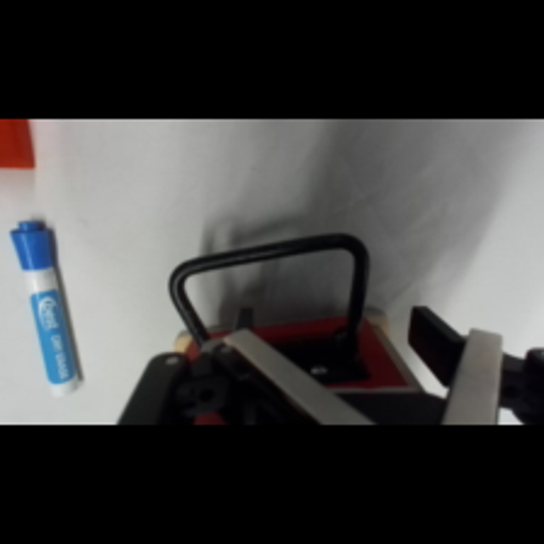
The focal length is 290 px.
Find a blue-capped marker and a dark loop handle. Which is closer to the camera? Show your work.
Blue-capped marker: at (32, 241), depth ≈ 17.8 cm
Dark loop handle: at (360, 263), depth ≈ 15.3 cm
Compare the depths: 15.3 < 17.8
Closer: dark loop handle
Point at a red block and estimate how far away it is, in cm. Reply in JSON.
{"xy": [15, 144], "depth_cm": 16.4}
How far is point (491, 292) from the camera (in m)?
0.207
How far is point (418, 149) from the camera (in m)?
0.178
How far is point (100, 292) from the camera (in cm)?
20.3
